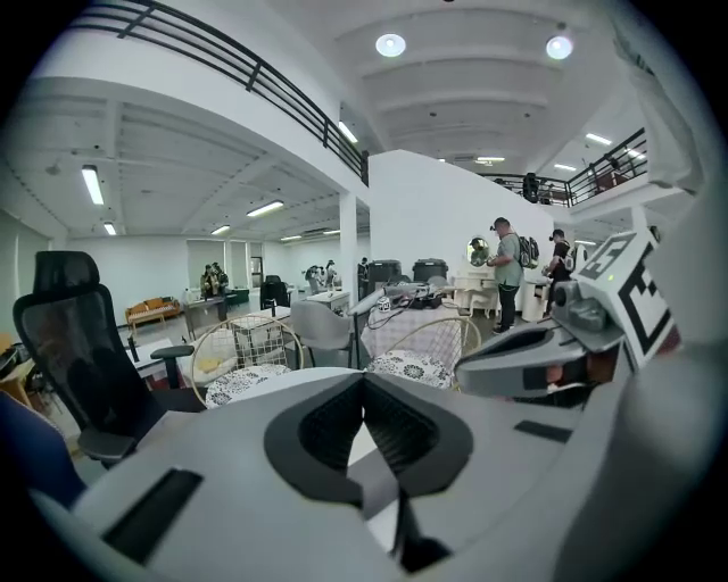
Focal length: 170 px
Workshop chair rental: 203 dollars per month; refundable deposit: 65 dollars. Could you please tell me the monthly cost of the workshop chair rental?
203 dollars
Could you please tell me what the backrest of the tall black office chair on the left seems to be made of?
Black mesh
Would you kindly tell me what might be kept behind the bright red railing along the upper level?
The railing along the upper level is actually black, not bright red.
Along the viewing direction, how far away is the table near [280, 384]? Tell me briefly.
It's about 1.4 feet away.
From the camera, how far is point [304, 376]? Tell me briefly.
Approximately 1.6 feet.
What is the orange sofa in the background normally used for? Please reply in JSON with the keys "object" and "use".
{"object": "orange sofa", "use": "sitting or lounging"}
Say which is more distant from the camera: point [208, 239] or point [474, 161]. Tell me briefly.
Point [474, 161] is deeper.
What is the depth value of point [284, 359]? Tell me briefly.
About 6.6 feet from the camera.
